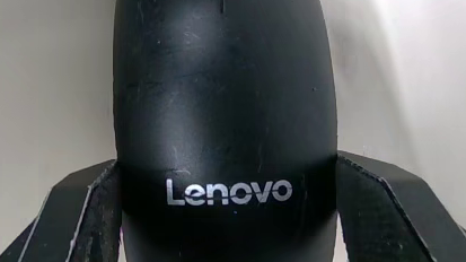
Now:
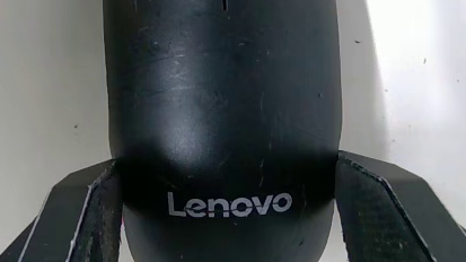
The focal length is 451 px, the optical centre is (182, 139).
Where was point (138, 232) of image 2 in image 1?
on the gripper
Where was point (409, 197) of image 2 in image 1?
on the gripper
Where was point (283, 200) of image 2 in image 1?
moved
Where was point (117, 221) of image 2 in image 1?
on the gripper
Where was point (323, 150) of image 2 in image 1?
on the gripper
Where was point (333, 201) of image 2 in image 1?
on the gripper
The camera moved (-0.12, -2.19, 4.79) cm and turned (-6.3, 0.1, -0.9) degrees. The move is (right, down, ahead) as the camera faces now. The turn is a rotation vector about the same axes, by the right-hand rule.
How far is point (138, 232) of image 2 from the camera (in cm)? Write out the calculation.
Match in image 1: it moves with the camera, so can't triangulate
Depth by eye ≈ 9.7 cm
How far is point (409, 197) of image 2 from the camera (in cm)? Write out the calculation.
Match in image 1: it moves with the camera, so can't triangulate
Depth by eye ≈ 7.0 cm
